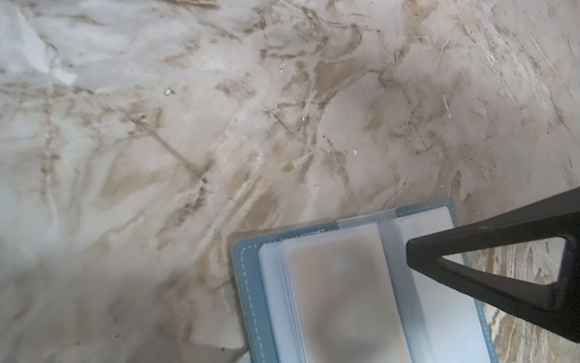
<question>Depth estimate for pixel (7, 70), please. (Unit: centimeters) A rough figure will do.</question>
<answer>12 cm</answer>
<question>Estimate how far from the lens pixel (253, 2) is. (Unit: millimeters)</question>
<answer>188 mm</answer>
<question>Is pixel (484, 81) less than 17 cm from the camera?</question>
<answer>nope</answer>
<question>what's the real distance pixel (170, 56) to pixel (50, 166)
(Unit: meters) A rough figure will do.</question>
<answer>0.06 m</answer>
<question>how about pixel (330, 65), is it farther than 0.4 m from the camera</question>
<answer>nope</answer>
